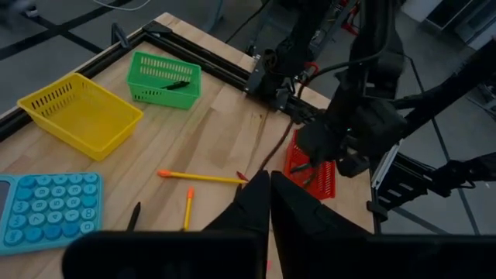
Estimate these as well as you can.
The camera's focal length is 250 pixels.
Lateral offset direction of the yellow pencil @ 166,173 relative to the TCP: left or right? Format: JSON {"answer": "left"}
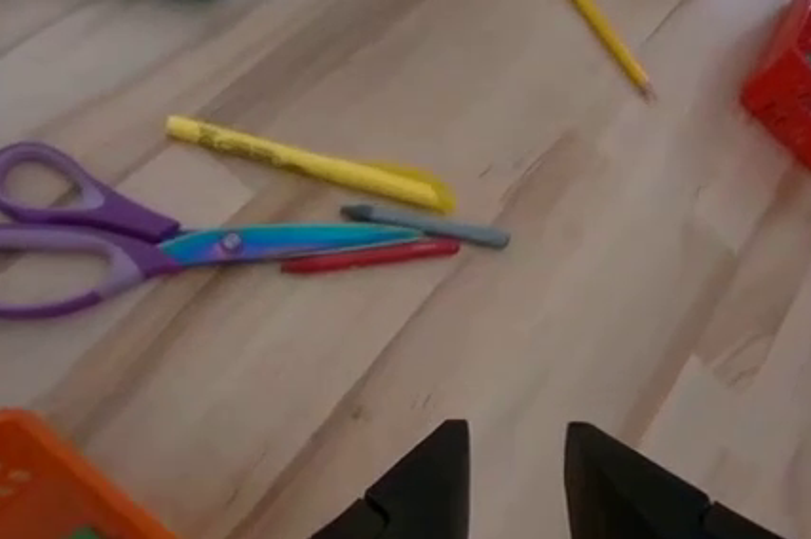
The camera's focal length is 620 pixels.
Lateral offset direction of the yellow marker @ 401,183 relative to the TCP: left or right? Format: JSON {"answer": "left"}
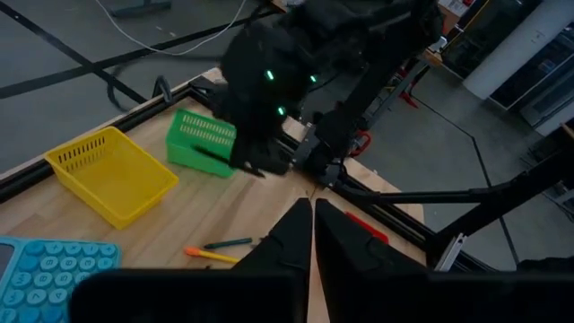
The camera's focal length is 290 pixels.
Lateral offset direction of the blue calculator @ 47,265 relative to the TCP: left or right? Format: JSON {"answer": "left"}
